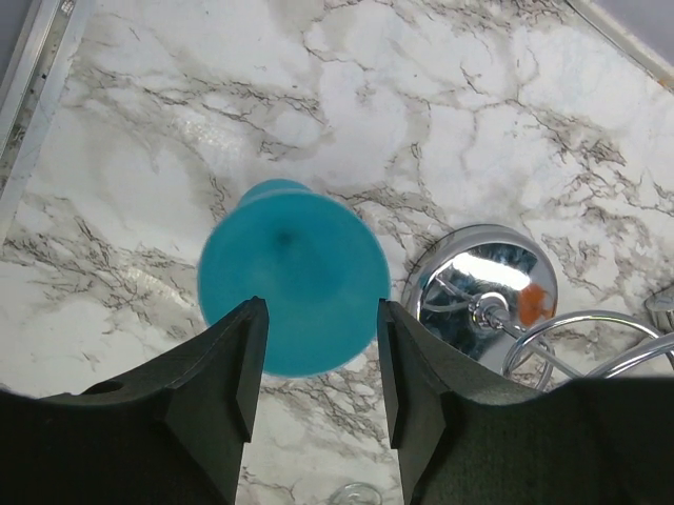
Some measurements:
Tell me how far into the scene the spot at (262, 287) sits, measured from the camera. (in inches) 7.2in.
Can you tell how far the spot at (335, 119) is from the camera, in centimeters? 32.2cm.
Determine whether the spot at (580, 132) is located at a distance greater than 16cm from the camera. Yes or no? Yes.
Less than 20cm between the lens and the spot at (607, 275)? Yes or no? No.
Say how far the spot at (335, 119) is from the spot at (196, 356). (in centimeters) 26.6cm.
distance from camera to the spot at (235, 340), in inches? 4.2in.
